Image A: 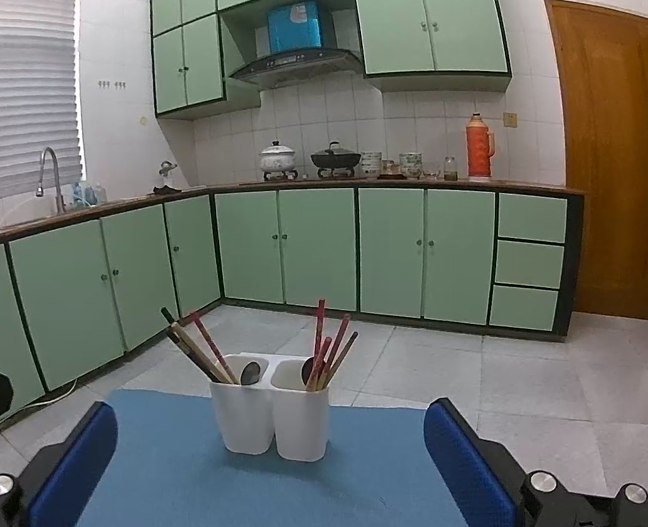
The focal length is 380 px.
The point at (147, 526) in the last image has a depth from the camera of 0.32 metres.
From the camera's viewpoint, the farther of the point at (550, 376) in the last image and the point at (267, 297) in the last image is the point at (267, 297) in the last image.
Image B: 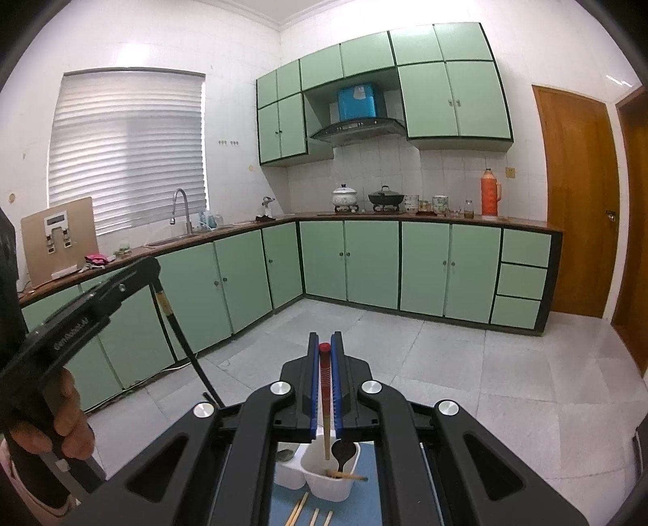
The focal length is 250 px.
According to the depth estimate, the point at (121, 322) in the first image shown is 1.66 metres from the camera.
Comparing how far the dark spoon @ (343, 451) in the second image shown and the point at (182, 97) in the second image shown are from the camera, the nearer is the dark spoon @ (343, 451) in the second image shown.
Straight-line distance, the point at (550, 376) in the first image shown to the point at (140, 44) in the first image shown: 3.22 metres.
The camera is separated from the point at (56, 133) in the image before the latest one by 1.73 metres.
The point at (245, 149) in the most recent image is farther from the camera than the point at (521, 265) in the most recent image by 0.93 metres.
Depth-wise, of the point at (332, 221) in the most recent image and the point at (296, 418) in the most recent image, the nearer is the point at (296, 418) in the most recent image.
